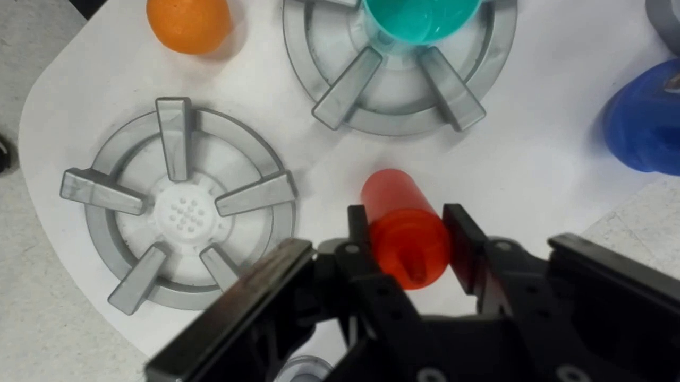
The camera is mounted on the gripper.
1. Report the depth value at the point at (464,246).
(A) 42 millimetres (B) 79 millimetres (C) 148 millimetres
C
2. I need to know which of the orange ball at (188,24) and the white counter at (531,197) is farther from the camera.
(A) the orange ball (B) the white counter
B
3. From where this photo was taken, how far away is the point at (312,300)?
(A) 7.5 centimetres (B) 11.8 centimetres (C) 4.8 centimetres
B
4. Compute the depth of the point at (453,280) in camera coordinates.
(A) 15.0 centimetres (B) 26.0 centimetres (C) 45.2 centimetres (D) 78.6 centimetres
B
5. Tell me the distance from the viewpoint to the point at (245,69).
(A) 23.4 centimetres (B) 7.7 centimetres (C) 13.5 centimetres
A
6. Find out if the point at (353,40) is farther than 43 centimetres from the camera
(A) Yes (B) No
B
